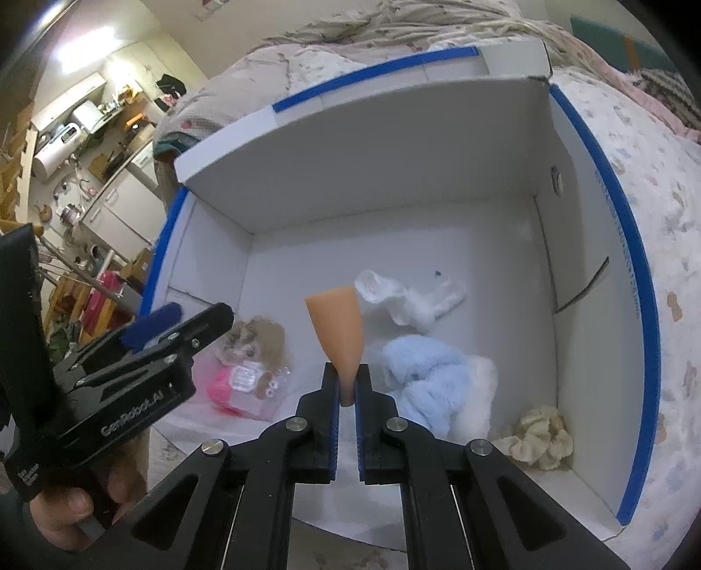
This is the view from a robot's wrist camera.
Which has the larger distance to the camera, the spot at [283, 188] or the spot at [462, 364]?
The spot at [283, 188].

Which of the spot at [361, 433] or the spot at [375, 215] is the shorter distance from the camera?
The spot at [361, 433].

I want to know how far the spot at [369, 113] is from the camera.
5.9 in.

Estimate, in the real 3D scene, the distance from the spot at [369, 113] to the spot at [462, 364].
6.8 in.

what is distance of the spot at [392, 248] to the camera
9.3 in.

What is the direct line distance between the spot at [375, 215] and the spot at [406, 405]?
7.3 in.

Work out how far the spot at [283, 188] is from the spot at [361, 433].
9.1 in.

